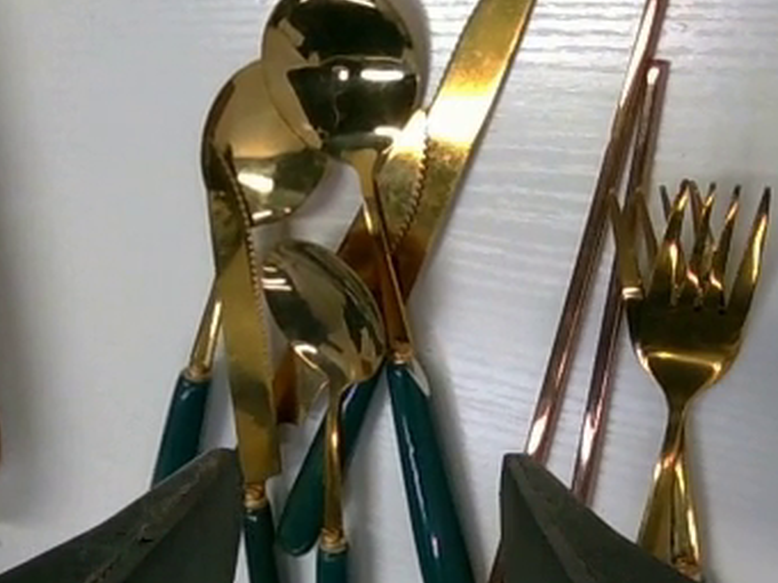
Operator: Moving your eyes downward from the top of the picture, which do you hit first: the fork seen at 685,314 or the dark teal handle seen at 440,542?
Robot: the fork
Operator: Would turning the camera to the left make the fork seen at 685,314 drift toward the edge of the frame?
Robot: yes
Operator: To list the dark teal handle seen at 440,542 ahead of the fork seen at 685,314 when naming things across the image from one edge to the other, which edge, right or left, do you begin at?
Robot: left
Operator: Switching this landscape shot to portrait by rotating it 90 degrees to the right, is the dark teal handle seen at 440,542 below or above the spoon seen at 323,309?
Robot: below
